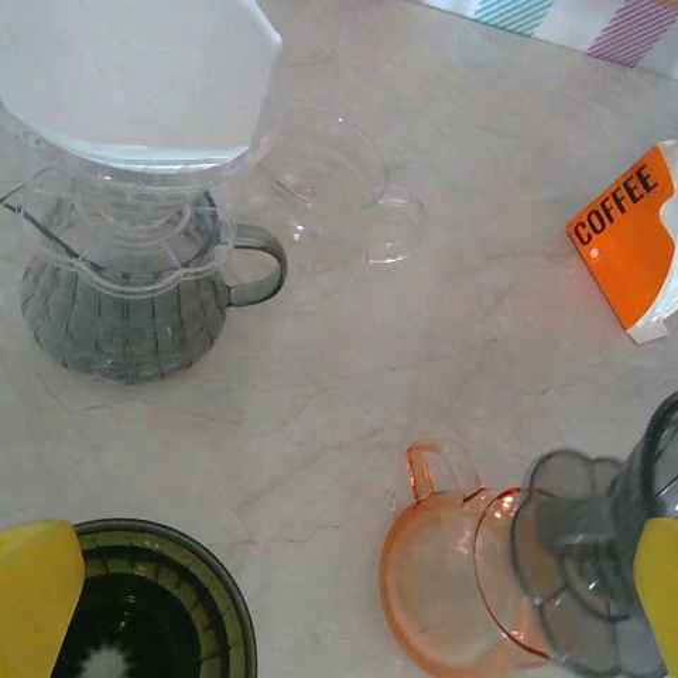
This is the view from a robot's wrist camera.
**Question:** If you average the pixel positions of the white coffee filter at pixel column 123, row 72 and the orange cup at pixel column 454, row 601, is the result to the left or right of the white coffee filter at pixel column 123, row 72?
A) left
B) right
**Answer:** B) right

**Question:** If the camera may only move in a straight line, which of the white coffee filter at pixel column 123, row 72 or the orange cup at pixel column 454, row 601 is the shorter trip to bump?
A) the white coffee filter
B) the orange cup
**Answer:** A) the white coffee filter

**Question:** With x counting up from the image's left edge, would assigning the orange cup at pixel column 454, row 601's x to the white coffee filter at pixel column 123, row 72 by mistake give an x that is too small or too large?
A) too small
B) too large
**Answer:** B) too large

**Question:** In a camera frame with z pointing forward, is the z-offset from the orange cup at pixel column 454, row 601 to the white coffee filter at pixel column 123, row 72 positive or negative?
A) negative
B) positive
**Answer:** A) negative

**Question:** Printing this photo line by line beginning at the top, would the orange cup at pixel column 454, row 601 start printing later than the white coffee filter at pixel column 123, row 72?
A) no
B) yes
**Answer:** B) yes

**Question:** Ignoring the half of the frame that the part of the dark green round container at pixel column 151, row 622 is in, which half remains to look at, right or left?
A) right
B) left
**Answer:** A) right

